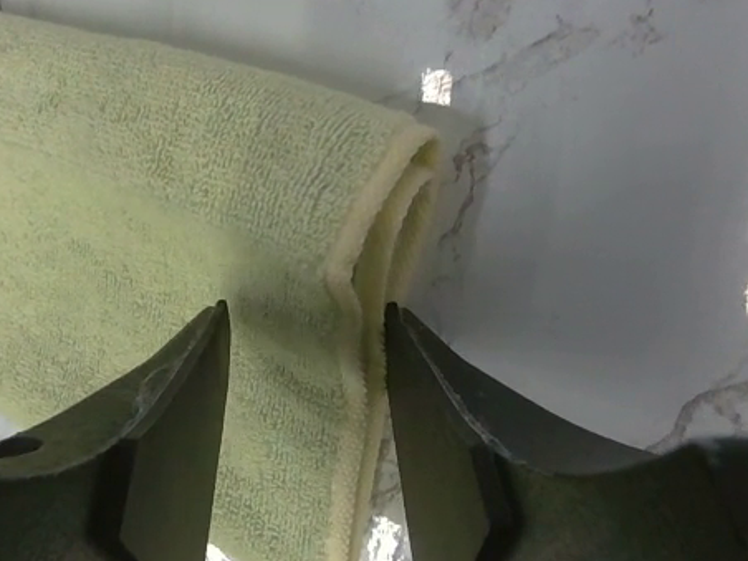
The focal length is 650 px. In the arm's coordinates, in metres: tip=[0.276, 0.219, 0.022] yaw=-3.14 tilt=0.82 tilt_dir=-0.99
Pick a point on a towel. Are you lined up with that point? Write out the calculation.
Towel: at (32, 192)
Going straight down, the gripper lands at: (306, 325)
Offset right in the picture ≈ -0.085 m
Offset up in the picture ≈ 0.025 m
Picture right, in the arm's axes = (cos(yaw), sin(yaw)) = (cos(-3.14), sin(-3.14)) = (-1.000, -0.002)
Picture up, in the arm's axes = (-sin(yaw), cos(yaw)) = (0.002, -1.000)
Move = offset right × picture right + offset up × picture up = -0.085 × (-1.000, -0.002) + 0.025 × (0.002, -1.000) = (0.085, -0.025) m
New position = tip + move = (0.276, 0.219) + (0.085, -0.025) = (0.361, 0.194) m
Length of the move = √(0.085² + (-0.025)²) = 0.089 m
Lined up (within 0.02 m)? 0.089 ≥ 0.02, so no
